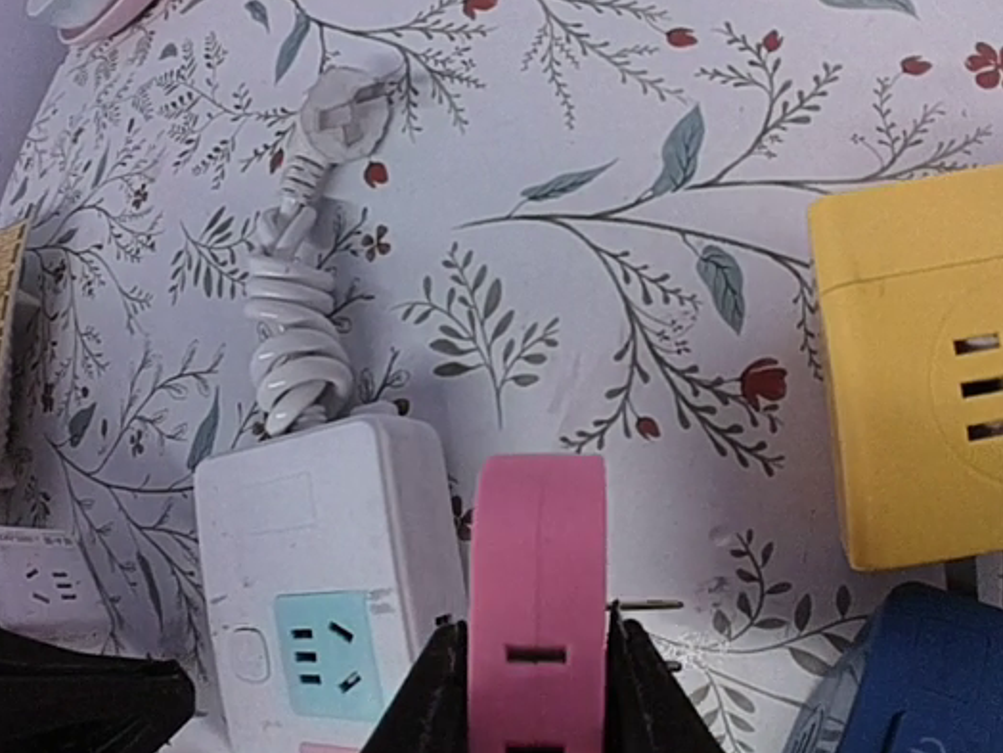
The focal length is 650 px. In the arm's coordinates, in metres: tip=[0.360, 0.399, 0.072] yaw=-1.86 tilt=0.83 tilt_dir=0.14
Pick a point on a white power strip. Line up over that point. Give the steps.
White power strip: pixel (330, 558)
Where the gripper would land: (643, 596)
Error right in the picture ≈ -0.071 m
Error up in the picture ≈ 0.009 m
Picture right, in the arm's axes = (cos(yaw), sin(yaw)) = (cos(-1.86), sin(-1.86)) = (-0.285, -0.958)
Picture up, in the arm's axes = (-sin(yaw), cos(yaw)) = (0.958, -0.285)
Move = error right · picture right + error up · picture up = -0.071 · (-0.285, -0.958) + 0.009 · (0.958, -0.285) = (0.029, 0.065) m
Target = tip + move = (0.360, 0.399) + (0.029, 0.065) = (0.389, 0.464) m
Length of the move = √(0.029² + 0.065²) = 0.071 m
Lined up before the move (within 0.02 m)? 0.071 ≥ 0.02, so no
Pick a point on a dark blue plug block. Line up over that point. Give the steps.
Dark blue plug block: pixel (956, 686)
Where the gripper would land: (643, 596)
Error right in the picture ≈ 0.065 m
Error up in the picture ≈ -0.011 m
Picture right, in the arm's axes = (cos(yaw), sin(yaw)) = (cos(-1.86), sin(-1.86)) = (-0.285, -0.958)
Picture up, in the arm's axes = (-sin(yaw), cos(yaw)) = (0.958, -0.285)
Move = error right · picture right + error up · picture up = 0.065 · (-0.285, -0.958) + (-0.011) · (0.958, -0.285) = (-0.029, -0.059) m
Target = tip + move = (0.360, 0.399) + (-0.029, -0.059) = (0.331, 0.340) m
Length of the move = √((-0.029)² + (-0.059)²) = 0.066 m
Lined up before the move (within 0.02 m)? 0.066 ≥ 0.02, so no
